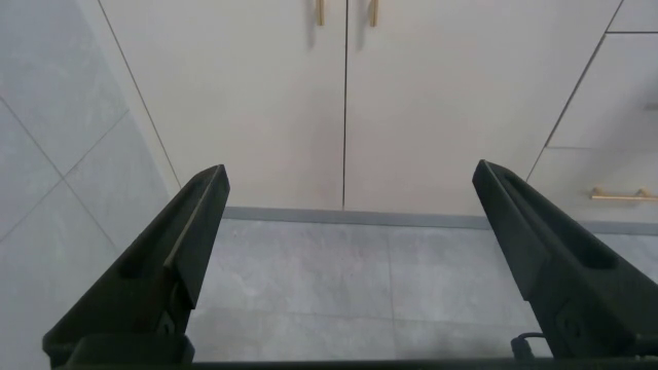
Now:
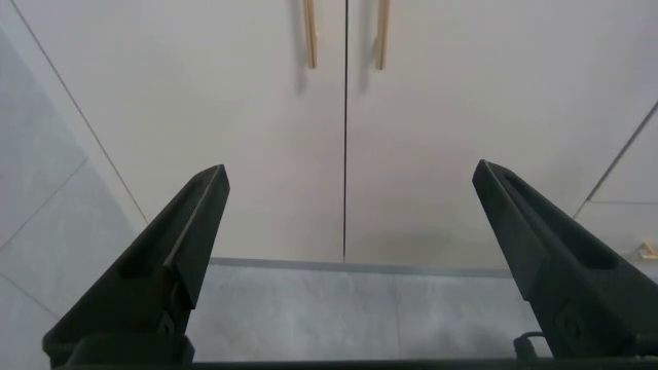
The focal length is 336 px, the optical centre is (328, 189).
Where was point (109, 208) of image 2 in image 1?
[144, 155]
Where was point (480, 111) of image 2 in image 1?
[452, 64]
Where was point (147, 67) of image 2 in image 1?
[188, 27]
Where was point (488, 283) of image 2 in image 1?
[469, 233]
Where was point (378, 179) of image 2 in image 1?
[372, 127]
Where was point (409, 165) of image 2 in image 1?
[397, 114]
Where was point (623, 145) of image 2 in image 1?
[567, 95]
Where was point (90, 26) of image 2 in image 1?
out of view
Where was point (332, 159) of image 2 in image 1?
[334, 109]
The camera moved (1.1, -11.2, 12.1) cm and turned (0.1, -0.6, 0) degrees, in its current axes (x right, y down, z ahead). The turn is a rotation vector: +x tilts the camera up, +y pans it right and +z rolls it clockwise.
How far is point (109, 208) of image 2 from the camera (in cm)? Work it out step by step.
In image 1: (144, 155)
Lens distortion: small
With the camera's turn undone = (144, 155) rotated by (-0.1, 0.6, 0) degrees = (149, 156)
Disparity in y = 156 − 208 = -52 px
Pixels from centre = 156 − 189 = -33 px
Depth = (focal length × move down − pixels from centre × move ahead) ÷ disparity = (336 × (-11.2) − (-33) × 12.1) ÷ (-52) = (-3763.2 − (-399.3)) ÷ (-52) = -3363.9 ÷ (-52) = 64.7 cm
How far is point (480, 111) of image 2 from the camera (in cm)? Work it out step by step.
In image 1: (452, 64)
Lens distortion: small
With the camera's turn undone = (452, 64) rotated by (-0.1, 0.6, 0) degrees = (456, 64)
Disparity in y = 64 − 111 = -47 px
Pixels from centre = 64 − 189 = -125 px
Depth = (focal length × move down − pixels from centre × move ahead) ÷ disparity = (336 × (-11.2) − (-125) × 12.1) ÷ (-47) = (-3763.2 − (-1512.5)) ÷ (-47) = -2250.7 ÷ (-47) = 47.9 cm
